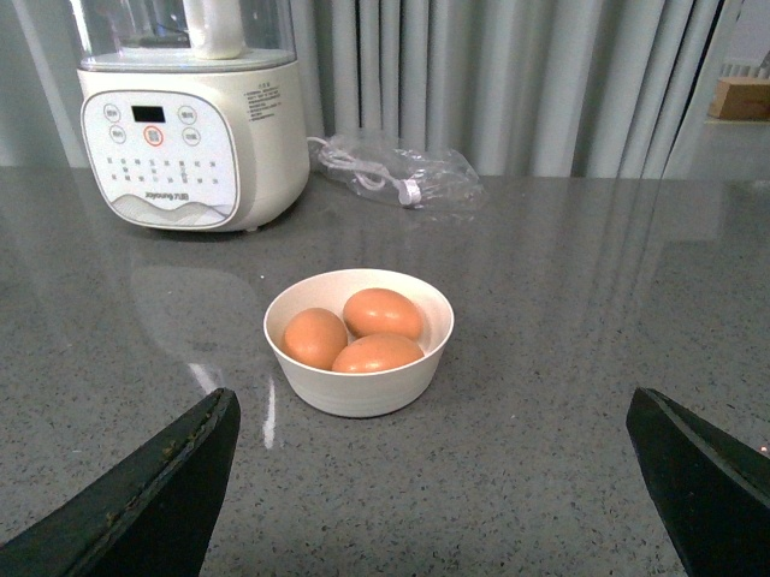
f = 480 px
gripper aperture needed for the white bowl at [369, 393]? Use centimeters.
10.9 centimeters
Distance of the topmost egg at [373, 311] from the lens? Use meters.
0.327 meters
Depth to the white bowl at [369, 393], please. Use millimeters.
271 millimeters
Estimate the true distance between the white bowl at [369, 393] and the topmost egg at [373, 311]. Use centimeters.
7.1 centimeters
